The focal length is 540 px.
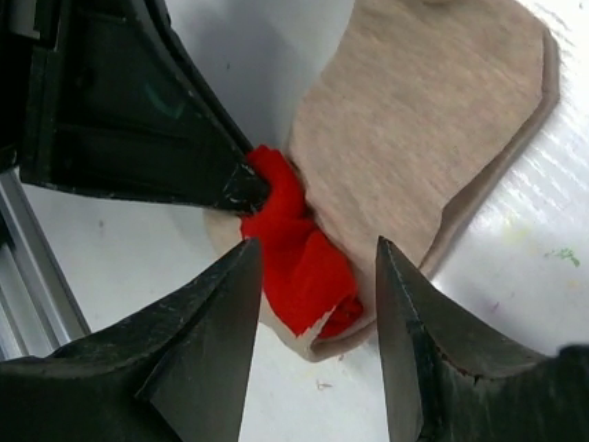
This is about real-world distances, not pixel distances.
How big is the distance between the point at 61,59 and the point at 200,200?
0.222 feet

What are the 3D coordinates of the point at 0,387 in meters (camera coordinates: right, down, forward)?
(-0.023, 0.013, 0.044)

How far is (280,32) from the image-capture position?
23.6cm

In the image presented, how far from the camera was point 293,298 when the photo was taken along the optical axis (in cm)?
18.8

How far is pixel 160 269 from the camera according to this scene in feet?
0.918

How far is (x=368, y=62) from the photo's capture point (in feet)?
0.669

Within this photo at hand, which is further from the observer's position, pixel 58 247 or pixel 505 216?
pixel 58 247

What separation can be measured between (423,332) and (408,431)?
1.5 cm

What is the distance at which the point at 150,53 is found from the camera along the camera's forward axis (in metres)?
0.184

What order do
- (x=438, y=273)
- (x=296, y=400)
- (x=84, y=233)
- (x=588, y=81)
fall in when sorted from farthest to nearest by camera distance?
(x=84, y=233)
(x=296, y=400)
(x=438, y=273)
(x=588, y=81)

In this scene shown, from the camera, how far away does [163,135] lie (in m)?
0.199

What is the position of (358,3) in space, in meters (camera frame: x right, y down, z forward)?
(0.025, -0.084, 0.203)

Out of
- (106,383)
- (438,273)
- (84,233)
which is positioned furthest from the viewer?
(84,233)

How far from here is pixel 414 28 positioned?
191 mm

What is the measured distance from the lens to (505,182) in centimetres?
17.8

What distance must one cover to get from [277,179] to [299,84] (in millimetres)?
46

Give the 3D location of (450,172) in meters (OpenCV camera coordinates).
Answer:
(0.055, -0.017, 0.186)

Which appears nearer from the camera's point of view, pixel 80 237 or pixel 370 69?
pixel 370 69

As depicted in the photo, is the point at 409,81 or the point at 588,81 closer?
the point at 588,81

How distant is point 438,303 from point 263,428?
6.49 inches

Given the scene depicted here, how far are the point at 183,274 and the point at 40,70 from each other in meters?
0.122

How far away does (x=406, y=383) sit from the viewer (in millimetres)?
77

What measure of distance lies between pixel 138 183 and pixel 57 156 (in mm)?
29
